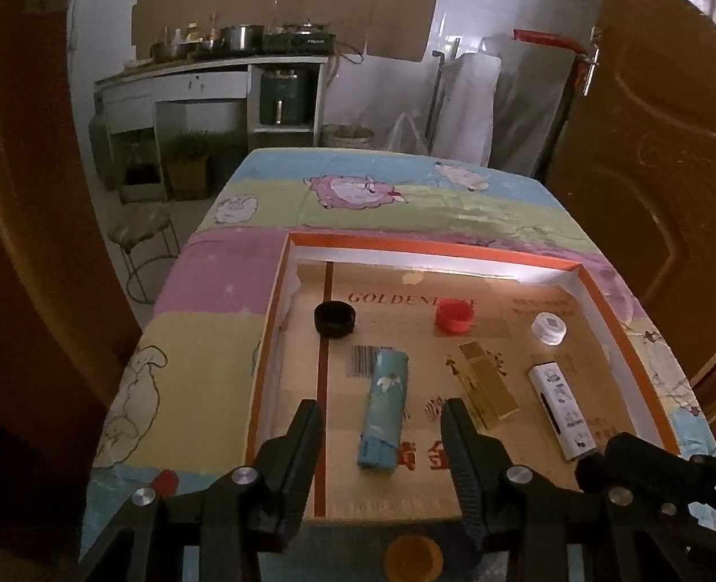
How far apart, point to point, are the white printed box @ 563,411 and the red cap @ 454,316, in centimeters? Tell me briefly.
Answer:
The Euclidean distance from the white printed box @ 563,411 to the red cap @ 454,316 measures 10.9cm.
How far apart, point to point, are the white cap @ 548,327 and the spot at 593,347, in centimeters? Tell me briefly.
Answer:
The Euclidean distance from the white cap @ 548,327 to the spot at 593,347 measures 6.0cm.
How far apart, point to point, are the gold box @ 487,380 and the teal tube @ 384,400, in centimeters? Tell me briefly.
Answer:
The Euclidean distance from the gold box @ 487,380 to the teal tube @ 384,400 measures 7.0cm.
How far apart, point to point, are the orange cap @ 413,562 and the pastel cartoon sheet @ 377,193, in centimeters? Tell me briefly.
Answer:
The Euclidean distance from the orange cap @ 413,562 to the pastel cartoon sheet @ 377,193 measures 40.5cm.
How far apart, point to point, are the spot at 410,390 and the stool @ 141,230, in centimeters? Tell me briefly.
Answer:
The Euclidean distance from the spot at 410,390 to the stool @ 141,230 measures 114.0cm.
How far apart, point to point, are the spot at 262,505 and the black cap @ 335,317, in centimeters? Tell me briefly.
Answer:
The Euclidean distance from the spot at 262,505 to the black cap @ 335,317 measures 18.3cm.
